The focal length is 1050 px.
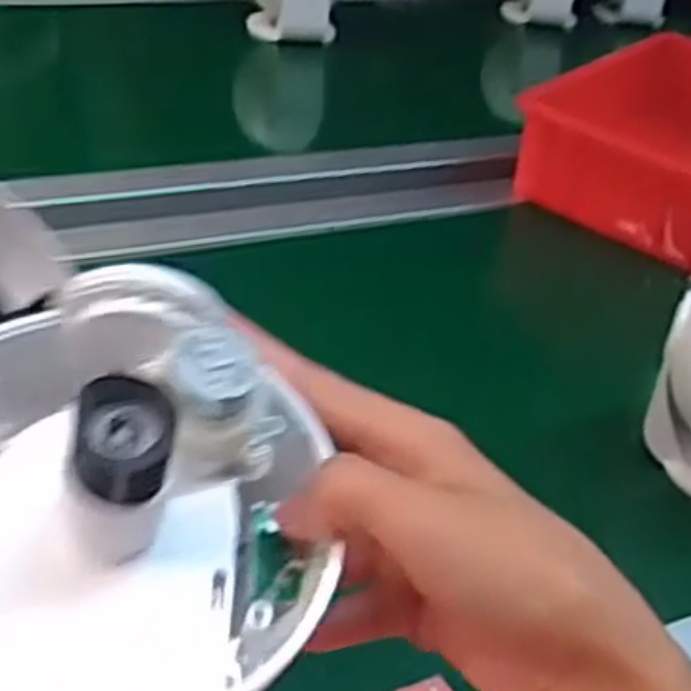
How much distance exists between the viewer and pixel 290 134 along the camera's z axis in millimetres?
1184

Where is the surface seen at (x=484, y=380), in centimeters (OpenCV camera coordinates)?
(12.5, 3.1, 94.2)

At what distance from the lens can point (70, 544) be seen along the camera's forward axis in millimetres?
269

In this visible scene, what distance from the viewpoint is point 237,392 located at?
27.4 centimetres

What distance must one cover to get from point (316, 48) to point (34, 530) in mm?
937

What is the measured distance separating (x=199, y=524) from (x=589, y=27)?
129.6 centimetres

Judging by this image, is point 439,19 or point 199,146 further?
point 439,19

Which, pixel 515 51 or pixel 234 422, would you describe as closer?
pixel 234 422

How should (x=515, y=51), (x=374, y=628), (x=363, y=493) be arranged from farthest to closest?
(x=515, y=51) > (x=374, y=628) > (x=363, y=493)

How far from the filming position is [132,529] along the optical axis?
0.27 m

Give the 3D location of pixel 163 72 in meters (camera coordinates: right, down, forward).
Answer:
(-0.211, -0.319, 1.251)

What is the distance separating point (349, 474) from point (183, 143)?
1.06 m

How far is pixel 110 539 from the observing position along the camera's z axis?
0.888 feet

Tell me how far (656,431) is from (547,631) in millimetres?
355

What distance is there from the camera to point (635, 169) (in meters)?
0.84

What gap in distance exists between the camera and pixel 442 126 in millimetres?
1444

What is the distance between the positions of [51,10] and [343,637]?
44.95 inches

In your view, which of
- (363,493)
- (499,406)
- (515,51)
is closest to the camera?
(363,493)

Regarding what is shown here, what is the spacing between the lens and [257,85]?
1183 millimetres

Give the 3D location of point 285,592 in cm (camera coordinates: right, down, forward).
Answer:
(-1.6, 6.8, 28.9)

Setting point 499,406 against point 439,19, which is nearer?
point 499,406

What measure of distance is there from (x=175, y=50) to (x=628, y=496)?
73.2 cm

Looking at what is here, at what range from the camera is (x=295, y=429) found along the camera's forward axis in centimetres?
29.8
